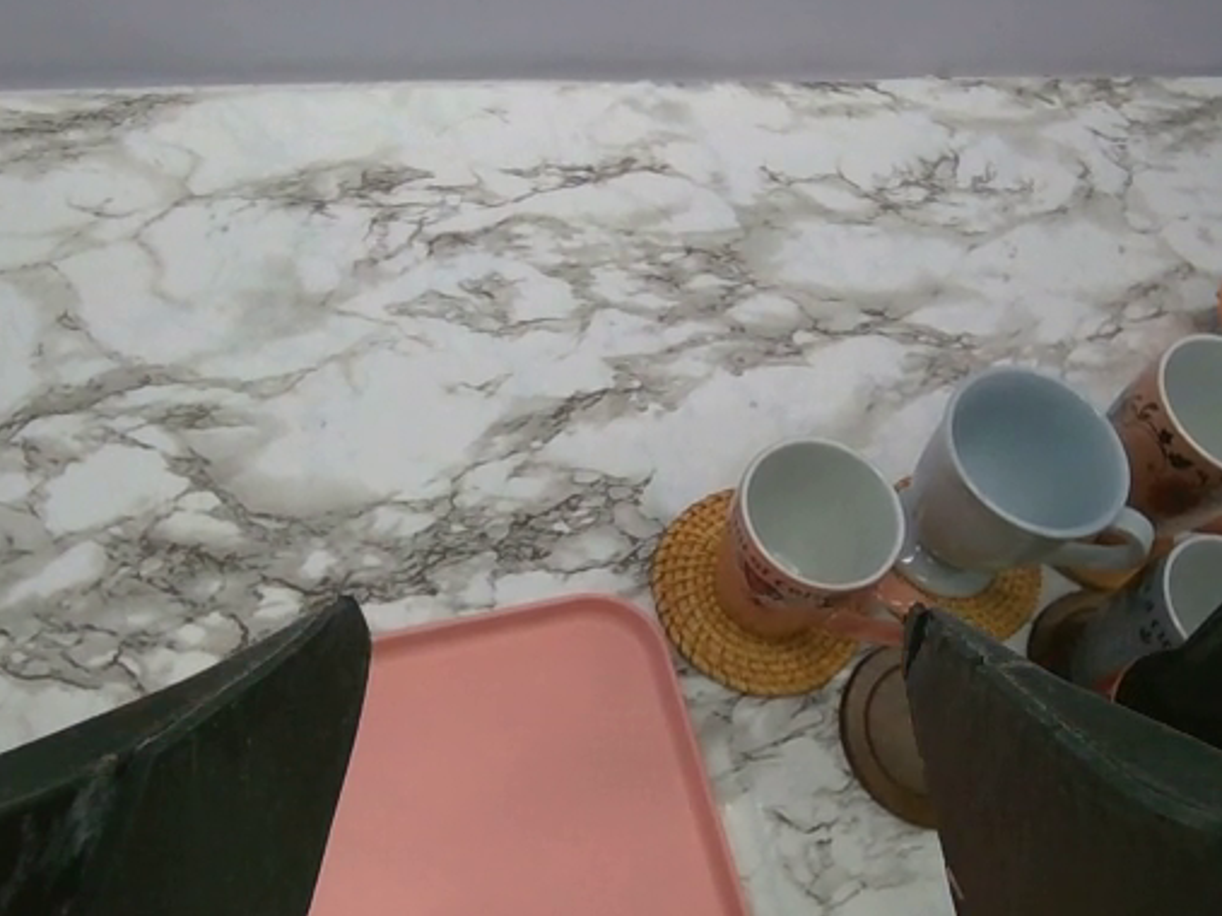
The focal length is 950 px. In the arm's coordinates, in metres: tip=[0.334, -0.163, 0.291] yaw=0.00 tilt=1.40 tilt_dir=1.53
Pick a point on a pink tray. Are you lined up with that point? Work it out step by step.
Pink tray: pixel (526, 873)
Going straight down, the gripper lands at: (519, 885)
Error right in the image: about 0.003 m
Error up in the image: about 0.005 m
Image right, in the arm's axes = (cos(yaw), sin(yaw)) = (cos(0.00), sin(0.00)) = (1.000, 0.000)
Image up, in the arm's axes = (-sin(yaw), cos(yaw)) = (0.000, 1.000)
Move = error right * image right + error up * image up = 0.003 * (1.000, 0.000) + 0.005 * (0.000, 1.000) = (0.003, 0.005) m
Goal = tip + move = (0.334, -0.163) + (0.003, 0.005) = (0.337, -0.158) m
Distance to move = sqrt(0.003^2 + 0.005^2) = 0.006 m
Lined up (within 0.02 m)? 0.006 < 0.02, so yes
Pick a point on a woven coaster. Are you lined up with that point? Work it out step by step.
Woven coaster: pixel (750, 664)
Going straight down, the gripper lands at: (519, 885)
Error right in the image: about 0.099 m
Error up in the image: about 0.099 m
Image right, in the arm's axes = (cos(yaw), sin(yaw)) = (cos(0.00), sin(0.00)) = (1.000, 0.000)
Image up, in the arm's axes = (-sin(yaw), cos(yaw)) = (0.000, 1.000)
Move = error right * image right + error up * image up = 0.099 * (1.000, 0.000) + 0.099 * (0.000, 1.000) = (0.099, 0.099) m
Goal = tip + move = (0.334, -0.163) + (0.099, 0.099) = (0.433, -0.064) m
Distance to move = sqrt(0.099^2 + 0.099^2) = 0.140 m
Lined up (within 0.02 m)? 0.140 >= 0.02, so no
